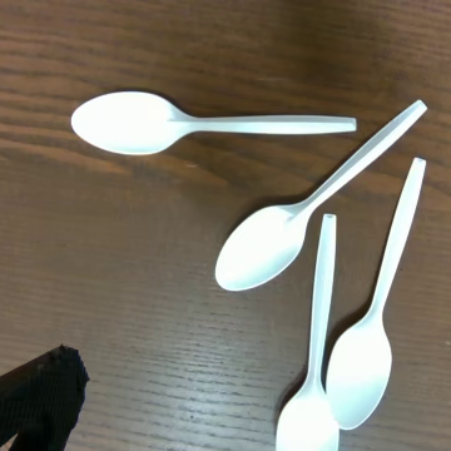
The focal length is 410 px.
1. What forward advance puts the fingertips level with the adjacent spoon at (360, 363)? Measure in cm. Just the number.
11.4
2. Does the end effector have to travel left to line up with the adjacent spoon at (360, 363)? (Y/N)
N
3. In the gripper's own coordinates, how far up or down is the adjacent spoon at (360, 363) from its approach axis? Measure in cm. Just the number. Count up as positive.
-11.1
